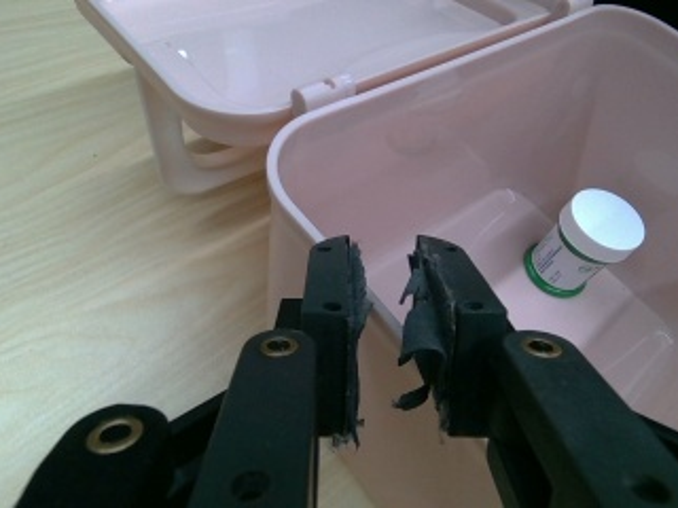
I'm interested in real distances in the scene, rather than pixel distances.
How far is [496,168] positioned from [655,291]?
4.68 inches

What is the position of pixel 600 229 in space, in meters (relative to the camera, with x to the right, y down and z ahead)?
(0.134, -0.012, 0.232)

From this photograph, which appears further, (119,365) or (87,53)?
(87,53)

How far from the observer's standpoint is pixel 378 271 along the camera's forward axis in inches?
10.08

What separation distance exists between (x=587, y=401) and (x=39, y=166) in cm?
30.0

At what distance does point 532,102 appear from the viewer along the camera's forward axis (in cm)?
23.5

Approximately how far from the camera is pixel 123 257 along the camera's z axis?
0.243 m

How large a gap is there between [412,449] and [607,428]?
0.230 feet

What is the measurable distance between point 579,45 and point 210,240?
0.215 meters

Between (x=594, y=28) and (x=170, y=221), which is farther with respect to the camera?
(x=170, y=221)

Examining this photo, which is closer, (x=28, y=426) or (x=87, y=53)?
(x=28, y=426)

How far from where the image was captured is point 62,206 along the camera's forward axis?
25.4cm

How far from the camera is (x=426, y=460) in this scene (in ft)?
0.362

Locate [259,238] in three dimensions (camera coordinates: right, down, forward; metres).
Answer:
(-0.045, -0.009, 0.263)

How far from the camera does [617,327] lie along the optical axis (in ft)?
0.883

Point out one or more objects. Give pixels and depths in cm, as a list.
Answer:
- bottle (581, 242): 23.3 cm

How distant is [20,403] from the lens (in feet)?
0.647

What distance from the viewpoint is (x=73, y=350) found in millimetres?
213
